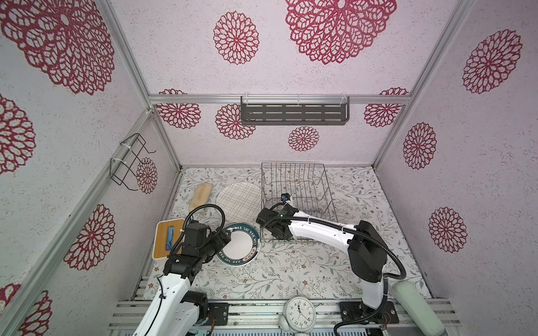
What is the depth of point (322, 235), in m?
0.545
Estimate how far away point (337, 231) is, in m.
0.521
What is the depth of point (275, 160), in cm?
125.3
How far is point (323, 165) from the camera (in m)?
1.094
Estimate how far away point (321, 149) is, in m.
1.202
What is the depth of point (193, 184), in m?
1.152
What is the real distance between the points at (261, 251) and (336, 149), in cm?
71.8
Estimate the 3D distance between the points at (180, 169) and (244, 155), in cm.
39.7
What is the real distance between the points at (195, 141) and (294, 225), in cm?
80.5
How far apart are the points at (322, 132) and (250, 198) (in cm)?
51.7
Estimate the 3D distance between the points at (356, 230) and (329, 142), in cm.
75.8
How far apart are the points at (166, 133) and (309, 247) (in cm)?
90.6
